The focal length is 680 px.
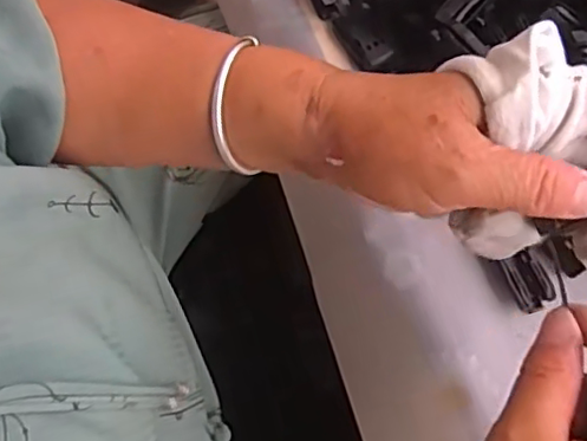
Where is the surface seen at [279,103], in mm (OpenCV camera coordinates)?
(-6, -48, 272)

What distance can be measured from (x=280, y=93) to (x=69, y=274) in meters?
0.113

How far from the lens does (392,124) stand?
24.7 cm

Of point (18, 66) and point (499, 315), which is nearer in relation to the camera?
point (18, 66)

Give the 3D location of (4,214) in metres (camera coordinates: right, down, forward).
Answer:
(-0.111, -0.003, 0.258)

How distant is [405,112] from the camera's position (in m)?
0.247

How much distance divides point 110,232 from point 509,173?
18.1 cm

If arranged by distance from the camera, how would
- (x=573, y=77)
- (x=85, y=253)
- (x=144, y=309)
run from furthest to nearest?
(x=144, y=309) → (x=85, y=253) → (x=573, y=77)

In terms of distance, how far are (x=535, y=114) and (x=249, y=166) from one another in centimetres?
12.8

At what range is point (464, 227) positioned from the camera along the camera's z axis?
0.272 m

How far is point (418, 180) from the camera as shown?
0.808 ft

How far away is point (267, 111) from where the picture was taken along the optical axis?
27.4 cm

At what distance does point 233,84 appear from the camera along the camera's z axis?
283 millimetres

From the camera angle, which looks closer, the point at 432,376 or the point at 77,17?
the point at 77,17

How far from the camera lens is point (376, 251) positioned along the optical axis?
1.278ft

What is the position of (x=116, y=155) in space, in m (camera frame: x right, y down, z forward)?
(-0.089, -0.033, 0.334)

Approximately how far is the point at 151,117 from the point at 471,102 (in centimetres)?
14.2

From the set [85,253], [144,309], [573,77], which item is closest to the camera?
[573,77]

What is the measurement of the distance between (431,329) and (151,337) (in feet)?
0.481

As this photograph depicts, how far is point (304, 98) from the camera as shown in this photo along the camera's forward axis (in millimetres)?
269

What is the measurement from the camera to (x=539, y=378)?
10.50 inches

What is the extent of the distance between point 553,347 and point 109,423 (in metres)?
0.175
